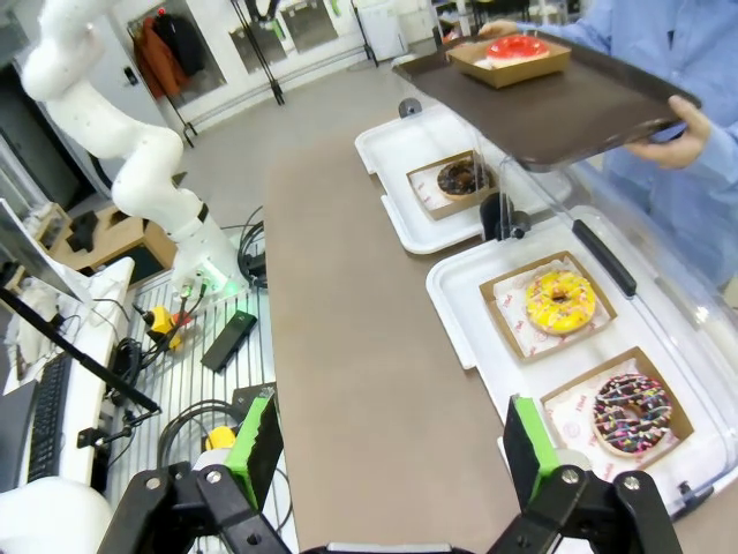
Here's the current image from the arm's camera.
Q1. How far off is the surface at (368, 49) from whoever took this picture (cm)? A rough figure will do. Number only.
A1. 366

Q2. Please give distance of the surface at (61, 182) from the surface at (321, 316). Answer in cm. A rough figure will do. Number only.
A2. 525

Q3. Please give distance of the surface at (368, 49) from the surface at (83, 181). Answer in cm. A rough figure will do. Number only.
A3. 388

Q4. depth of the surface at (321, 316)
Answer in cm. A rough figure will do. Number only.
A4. 66

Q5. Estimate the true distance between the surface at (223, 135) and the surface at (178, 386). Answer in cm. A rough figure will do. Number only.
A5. 332

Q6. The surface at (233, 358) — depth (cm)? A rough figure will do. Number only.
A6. 86

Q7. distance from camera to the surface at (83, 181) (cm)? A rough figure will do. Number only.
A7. 437

